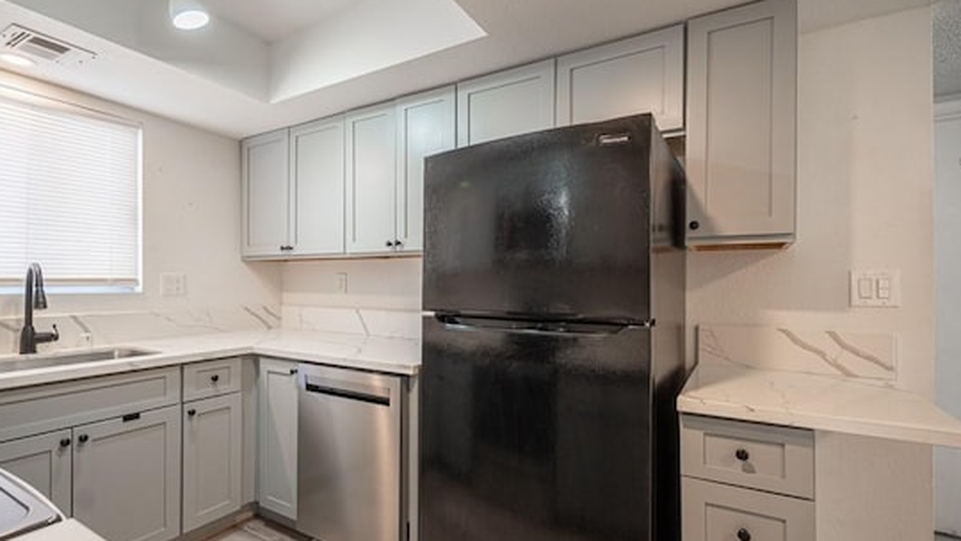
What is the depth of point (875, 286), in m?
1.685
